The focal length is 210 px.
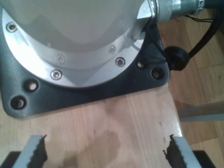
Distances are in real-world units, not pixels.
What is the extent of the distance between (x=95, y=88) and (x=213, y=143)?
99.3 centimetres

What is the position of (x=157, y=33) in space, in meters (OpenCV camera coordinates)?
(0.041, -0.049, 0.198)

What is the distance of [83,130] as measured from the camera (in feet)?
0.60

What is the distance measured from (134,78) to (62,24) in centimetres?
10.1

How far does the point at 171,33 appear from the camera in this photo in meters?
1.13

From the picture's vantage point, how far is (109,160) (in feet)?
0.60

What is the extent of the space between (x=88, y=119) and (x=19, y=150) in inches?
2.34

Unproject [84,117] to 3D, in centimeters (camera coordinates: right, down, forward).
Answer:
(-2.4, 2.8, 18.4)

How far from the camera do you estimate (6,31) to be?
0.17 m

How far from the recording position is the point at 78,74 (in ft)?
0.57

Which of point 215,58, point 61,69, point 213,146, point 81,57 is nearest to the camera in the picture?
point 81,57

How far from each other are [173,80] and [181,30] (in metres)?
0.29

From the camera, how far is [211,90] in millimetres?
1089

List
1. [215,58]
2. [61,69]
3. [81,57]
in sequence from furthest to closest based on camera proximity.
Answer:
[215,58], [61,69], [81,57]

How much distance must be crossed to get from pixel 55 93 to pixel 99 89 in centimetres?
3.8

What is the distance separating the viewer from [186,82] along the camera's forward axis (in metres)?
1.08

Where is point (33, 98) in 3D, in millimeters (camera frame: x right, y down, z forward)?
(-65, 10, 177)

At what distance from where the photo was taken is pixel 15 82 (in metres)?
0.18

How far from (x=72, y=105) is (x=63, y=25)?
0.292ft

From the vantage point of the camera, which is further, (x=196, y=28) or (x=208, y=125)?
(x=196, y=28)

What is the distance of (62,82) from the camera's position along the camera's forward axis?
6.81 inches

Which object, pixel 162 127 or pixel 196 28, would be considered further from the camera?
pixel 196 28

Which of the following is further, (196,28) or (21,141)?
(196,28)
